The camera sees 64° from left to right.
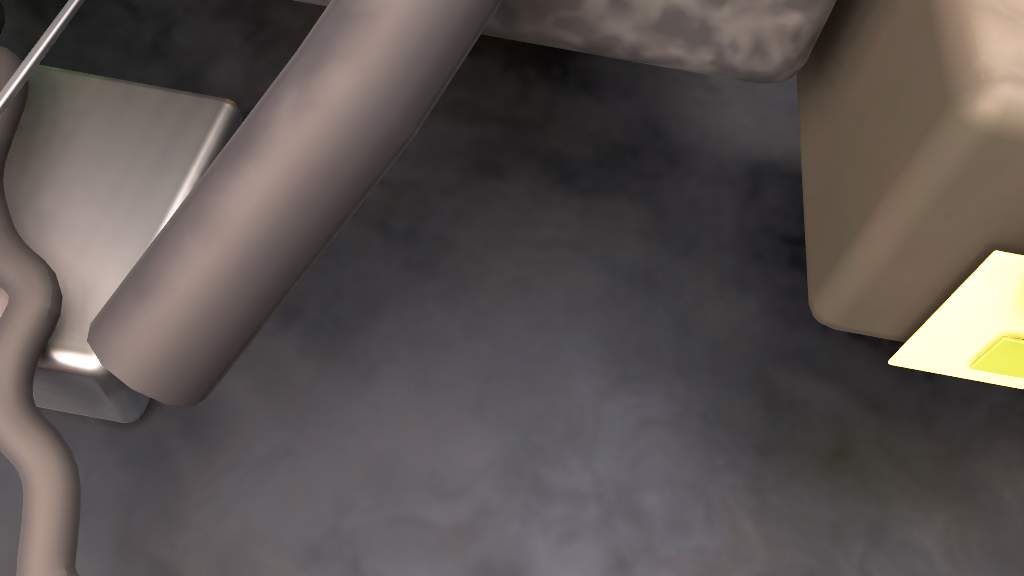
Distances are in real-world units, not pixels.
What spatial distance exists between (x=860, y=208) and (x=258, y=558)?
0.453 metres

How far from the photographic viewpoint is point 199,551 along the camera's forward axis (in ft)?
1.826

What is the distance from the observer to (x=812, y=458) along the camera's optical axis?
63.6 cm

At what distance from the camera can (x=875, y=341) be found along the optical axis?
2.303ft

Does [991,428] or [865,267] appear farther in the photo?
[991,428]

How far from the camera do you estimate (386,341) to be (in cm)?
65.9

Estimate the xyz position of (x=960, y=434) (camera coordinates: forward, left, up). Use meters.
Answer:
(0.659, -0.357, -0.117)

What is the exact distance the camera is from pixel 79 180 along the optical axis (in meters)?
0.609

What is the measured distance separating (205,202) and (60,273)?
7.17 inches

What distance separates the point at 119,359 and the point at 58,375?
0.368 feet

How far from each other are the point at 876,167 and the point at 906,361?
0.146 metres

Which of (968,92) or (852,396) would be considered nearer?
(968,92)

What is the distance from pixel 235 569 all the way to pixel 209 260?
228mm

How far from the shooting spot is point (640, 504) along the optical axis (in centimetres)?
60.3

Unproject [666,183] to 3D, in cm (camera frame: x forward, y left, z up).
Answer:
(78.1, -14.6, 9.9)

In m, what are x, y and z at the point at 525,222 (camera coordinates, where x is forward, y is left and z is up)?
(0.740, -0.012, 0.059)

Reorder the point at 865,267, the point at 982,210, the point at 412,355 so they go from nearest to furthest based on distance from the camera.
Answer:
the point at 982,210
the point at 865,267
the point at 412,355

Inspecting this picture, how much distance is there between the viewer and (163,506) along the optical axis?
571 millimetres

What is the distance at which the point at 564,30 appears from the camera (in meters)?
0.594

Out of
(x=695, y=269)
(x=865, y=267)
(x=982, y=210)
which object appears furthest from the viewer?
(x=695, y=269)

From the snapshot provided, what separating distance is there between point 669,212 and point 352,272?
0.959 ft

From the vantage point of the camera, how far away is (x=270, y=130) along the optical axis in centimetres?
44.2

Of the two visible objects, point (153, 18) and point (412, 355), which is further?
point (153, 18)
